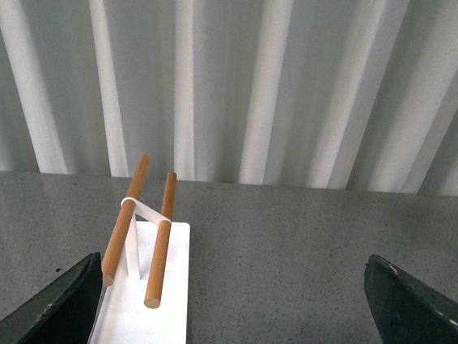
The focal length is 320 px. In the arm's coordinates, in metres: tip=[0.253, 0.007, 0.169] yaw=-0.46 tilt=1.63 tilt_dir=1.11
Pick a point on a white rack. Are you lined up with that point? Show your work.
White rack: at (141, 324)
Going straight down, the gripper lands: below the image
Error right in the image ≈ -0.074 m
Error up in the image ≈ 0.200 m
Image right, in the arm's axes = (cos(yaw), sin(yaw)) = (cos(-0.46), sin(-0.46)) = (0.896, -0.444)
Image up, in the arm's axes = (-sin(yaw), cos(yaw)) = (0.444, 0.896)
Move = error right × image right + error up × image up = -0.074 × (0.896, -0.444) + 0.200 × (0.444, 0.896) = (0.022, 0.212) m
Target = tip + move = (0.253, 0.007) + (0.022, 0.212) = (0.275, 0.219) m
Distance to move = √(0.022² + 0.212²) = 0.213 m
Lined up (within 0.02 m)? 0.213 ≥ 0.02, so no
